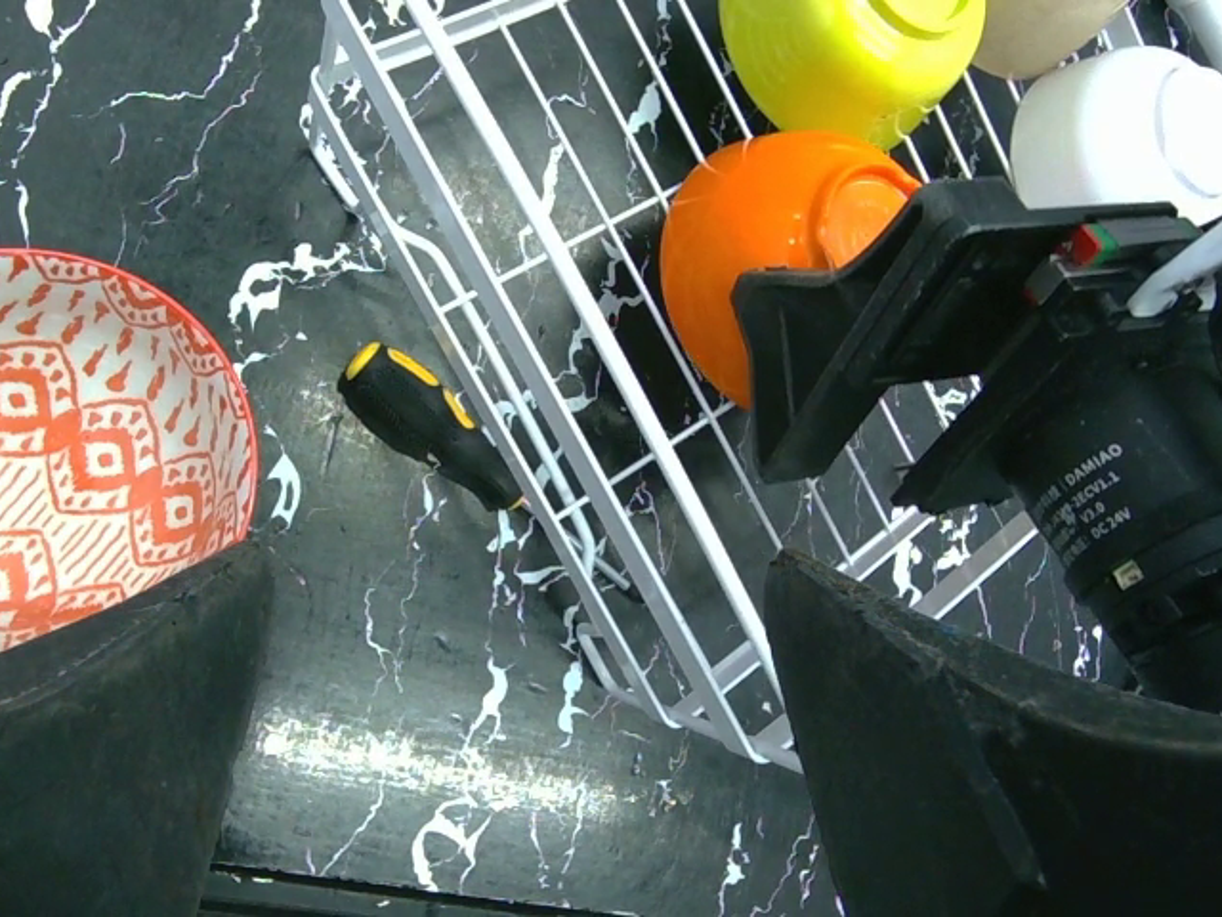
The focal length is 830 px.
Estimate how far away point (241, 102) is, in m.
0.314
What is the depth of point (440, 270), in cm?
33.4
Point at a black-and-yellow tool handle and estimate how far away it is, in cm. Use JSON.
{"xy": [394, 396], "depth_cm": 30.2}
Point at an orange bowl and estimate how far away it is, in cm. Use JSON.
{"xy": [789, 201], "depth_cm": 28.9}
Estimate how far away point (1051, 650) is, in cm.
43.8
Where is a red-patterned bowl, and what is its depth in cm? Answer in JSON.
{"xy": [0, 447], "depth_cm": 24.9}
